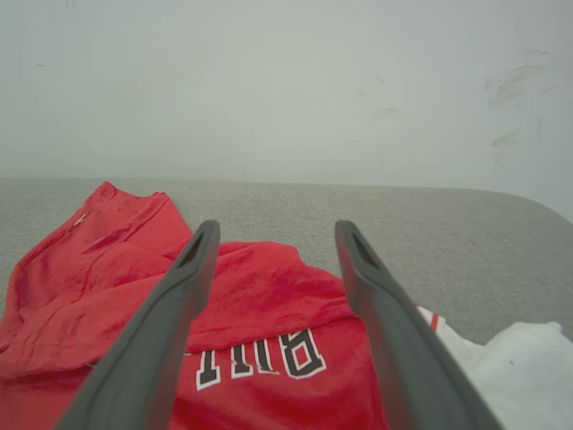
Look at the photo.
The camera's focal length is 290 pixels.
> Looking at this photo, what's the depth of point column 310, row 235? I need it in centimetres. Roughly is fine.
roughly 31 cm
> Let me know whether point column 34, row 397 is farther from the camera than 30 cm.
no
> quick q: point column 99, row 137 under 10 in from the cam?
no
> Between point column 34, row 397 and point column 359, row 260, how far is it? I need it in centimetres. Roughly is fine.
roughly 20 cm
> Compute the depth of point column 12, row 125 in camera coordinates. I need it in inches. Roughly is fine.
roughly 23 in
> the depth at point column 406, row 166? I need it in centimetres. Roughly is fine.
roughly 56 cm
